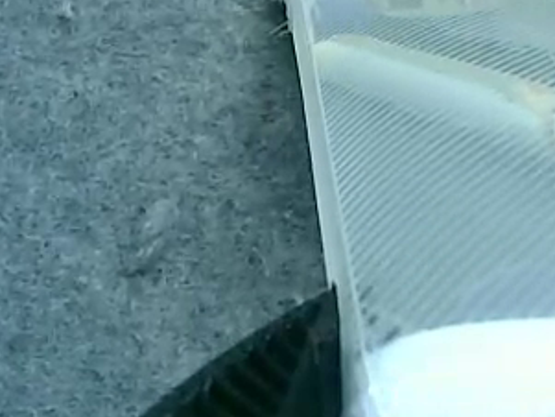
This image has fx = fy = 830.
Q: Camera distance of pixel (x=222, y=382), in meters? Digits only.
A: 0.114
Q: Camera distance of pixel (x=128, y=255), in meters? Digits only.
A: 0.274
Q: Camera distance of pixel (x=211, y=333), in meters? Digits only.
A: 0.269
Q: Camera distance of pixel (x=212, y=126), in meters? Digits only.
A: 0.274
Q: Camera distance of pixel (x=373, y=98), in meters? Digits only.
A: 0.244
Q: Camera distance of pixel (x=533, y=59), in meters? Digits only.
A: 0.247
